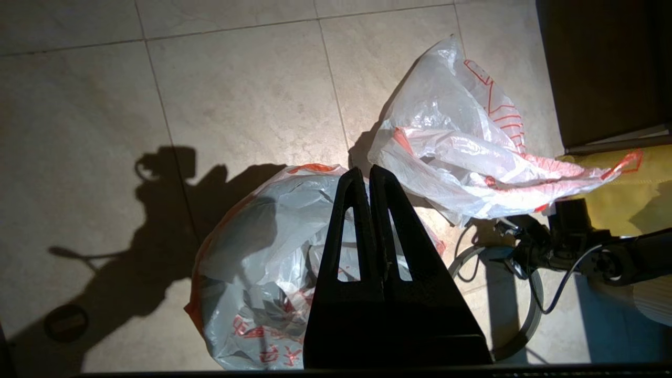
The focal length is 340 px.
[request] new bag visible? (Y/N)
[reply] Y
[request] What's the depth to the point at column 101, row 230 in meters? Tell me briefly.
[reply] I'd say 0.561 m.
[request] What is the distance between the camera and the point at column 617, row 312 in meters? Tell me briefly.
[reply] I'd say 0.890 m.
